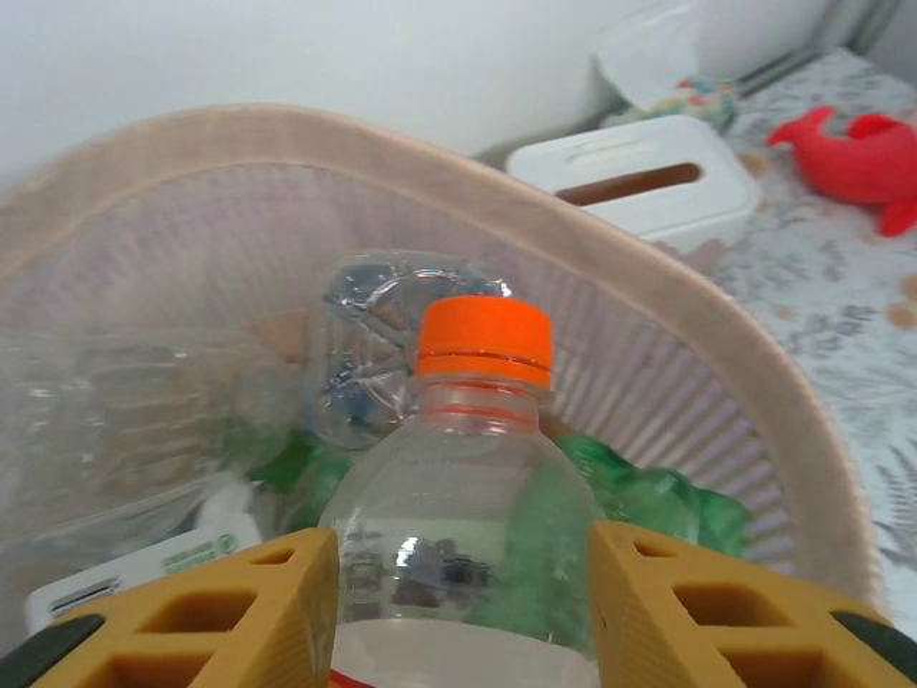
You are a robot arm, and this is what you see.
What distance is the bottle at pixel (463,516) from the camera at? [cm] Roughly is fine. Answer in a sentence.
In camera coordinates, the bottle at pixel (463,516) has a depth of 9 cm.
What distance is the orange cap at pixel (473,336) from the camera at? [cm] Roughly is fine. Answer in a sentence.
In camera coordinates, the orange cap at pixel (473,336) has a depth of 11 cm.
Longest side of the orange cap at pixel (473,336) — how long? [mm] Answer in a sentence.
In the real world, the longest dimension of the orange cap at pixel (473,336) is about 27 mm.
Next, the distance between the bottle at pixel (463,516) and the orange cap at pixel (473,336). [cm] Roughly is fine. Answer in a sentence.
A string stretched from the bottle at pixel (463,516) to the orange cap at pixel (473,336) would measure 4 cm.
